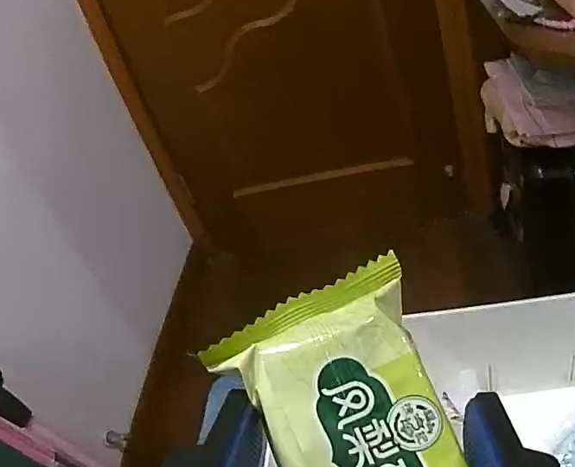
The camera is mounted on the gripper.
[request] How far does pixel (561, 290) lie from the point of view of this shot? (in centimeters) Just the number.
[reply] 108.2
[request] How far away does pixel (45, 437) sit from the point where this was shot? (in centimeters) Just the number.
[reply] 55.4
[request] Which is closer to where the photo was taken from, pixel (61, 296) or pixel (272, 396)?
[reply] pixel (272, 396)
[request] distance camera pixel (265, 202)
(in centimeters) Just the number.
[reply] 158.7
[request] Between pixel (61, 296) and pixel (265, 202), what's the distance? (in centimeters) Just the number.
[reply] 70.7
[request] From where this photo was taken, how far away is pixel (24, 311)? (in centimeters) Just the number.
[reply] 94.2
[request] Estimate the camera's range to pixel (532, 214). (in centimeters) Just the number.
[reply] 100.8
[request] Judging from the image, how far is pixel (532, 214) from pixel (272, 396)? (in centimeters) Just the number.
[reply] 103.6
